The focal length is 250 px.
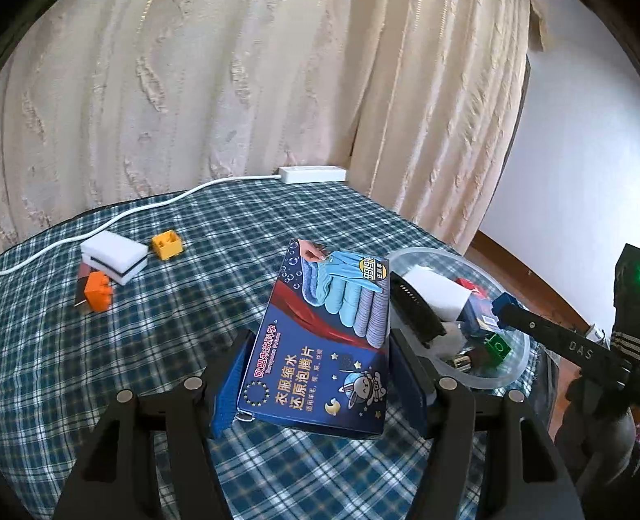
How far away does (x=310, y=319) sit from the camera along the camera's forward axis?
0.352 ft

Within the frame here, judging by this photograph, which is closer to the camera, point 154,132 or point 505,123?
point 154,132

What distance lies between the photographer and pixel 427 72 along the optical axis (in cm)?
46.8

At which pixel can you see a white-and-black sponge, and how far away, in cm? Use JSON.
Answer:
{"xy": [114, 257], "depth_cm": 21.0}

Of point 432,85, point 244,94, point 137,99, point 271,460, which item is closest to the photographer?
point 271,460

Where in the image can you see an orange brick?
[99, 291]

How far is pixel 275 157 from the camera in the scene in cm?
52.4

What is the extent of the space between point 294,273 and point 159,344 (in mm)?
159

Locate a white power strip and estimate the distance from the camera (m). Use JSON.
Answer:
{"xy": [312, 174], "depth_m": 0.563}

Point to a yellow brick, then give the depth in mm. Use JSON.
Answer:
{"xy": [167, 243], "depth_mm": 272}

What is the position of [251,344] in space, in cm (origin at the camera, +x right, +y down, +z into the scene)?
(-3.0, 3.7, 10.1)

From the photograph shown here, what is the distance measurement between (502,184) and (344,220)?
2481mm

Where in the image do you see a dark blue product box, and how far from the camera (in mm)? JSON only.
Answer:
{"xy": [327, 342], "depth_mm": 100}

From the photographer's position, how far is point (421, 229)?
1.533 ft

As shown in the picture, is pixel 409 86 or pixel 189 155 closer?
pixel 189 155

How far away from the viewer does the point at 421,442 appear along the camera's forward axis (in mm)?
154

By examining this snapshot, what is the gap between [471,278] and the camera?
343 millimetres

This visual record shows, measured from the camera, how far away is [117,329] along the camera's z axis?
0.592 feet

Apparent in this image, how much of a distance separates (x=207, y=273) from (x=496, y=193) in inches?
108.14

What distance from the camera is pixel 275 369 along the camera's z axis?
90mm

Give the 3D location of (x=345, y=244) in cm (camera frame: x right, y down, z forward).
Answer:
(3.9, -2.3, 37.3)

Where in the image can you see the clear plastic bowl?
(514, 371)

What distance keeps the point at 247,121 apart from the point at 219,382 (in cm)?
47.9
